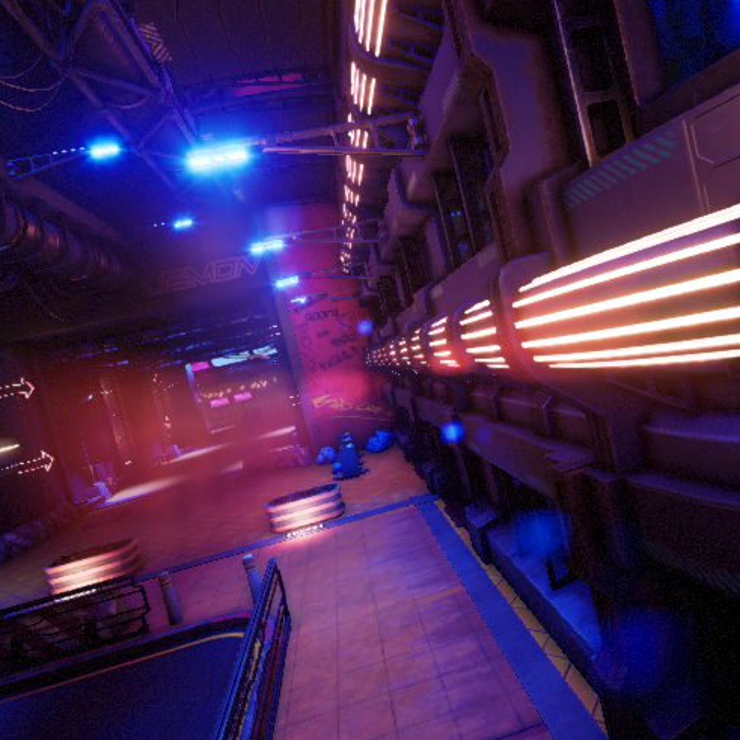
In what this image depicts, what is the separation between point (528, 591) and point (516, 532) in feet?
2.86

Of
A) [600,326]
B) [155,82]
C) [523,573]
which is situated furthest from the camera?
[155,82]

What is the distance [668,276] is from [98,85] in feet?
60.4

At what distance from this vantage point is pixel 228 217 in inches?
1007

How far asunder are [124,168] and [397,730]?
2764 cm

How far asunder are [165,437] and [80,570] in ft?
94.4

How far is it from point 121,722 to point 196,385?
55574mm

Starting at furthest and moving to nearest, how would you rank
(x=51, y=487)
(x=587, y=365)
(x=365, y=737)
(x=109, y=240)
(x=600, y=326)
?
1. (x=51, y=487)
2. (x=109, y=240)
3. (x=365, y=737)
4. (x=587, y=365)
5. (x=600, y=326)

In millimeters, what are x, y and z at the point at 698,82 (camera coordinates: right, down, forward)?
(2133, -1863, 2993)

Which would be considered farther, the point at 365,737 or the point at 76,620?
the point at 76,620

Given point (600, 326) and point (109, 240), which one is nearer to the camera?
point (600, 326)

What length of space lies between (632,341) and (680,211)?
0.87 m

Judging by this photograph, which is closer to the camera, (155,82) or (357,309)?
(155,82)

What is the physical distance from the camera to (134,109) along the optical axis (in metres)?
16.5

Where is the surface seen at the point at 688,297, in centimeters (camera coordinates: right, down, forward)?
(157, -35, 227)

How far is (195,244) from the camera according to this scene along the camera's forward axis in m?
25.4

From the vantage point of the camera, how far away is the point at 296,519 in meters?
14.3

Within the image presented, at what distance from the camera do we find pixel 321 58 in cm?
1312

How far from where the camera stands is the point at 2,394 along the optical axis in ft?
81.7

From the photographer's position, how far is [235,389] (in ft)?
244

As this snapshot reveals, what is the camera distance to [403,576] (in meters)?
9.62

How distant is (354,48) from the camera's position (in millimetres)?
7210

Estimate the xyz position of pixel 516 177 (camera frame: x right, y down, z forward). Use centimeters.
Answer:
(126, -165, 406)
